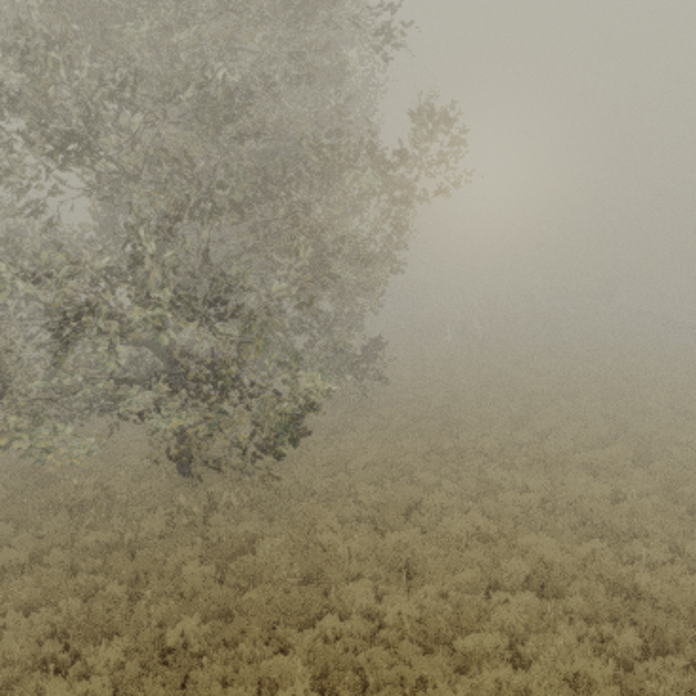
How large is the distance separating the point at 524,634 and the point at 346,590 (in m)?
2.85

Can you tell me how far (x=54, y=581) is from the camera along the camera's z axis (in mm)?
11009

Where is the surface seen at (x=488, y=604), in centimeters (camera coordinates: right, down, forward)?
(224, 401, 972)

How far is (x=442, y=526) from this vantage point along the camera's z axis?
12880 mm

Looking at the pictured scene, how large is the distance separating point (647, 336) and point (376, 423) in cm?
2998

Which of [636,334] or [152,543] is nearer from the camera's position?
[152,543]

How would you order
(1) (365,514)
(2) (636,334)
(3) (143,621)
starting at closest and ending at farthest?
1. (3) (143,621)
2. (1) (365,514)
3. (2) (636,334)

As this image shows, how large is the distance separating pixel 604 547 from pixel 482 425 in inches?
369

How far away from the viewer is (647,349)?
112 ft

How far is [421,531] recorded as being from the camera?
13.1 metres

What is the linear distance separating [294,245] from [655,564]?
9041 mm

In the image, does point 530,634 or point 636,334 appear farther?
point 636,334

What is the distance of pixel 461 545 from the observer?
466 inches

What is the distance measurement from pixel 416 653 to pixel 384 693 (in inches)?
30.7

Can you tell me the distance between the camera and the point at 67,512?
1365cm

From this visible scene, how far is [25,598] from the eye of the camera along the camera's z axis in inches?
425

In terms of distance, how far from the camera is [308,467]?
16825 millimetres

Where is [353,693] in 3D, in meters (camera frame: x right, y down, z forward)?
(0.09, 4.10, 7.50)

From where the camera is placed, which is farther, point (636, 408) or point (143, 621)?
point (636, 408)

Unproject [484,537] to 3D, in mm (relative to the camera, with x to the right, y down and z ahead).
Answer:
(2770, 3776, 12297)

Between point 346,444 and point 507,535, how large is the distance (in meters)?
7.19

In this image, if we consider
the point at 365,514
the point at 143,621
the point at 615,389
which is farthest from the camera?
the point at 615,389
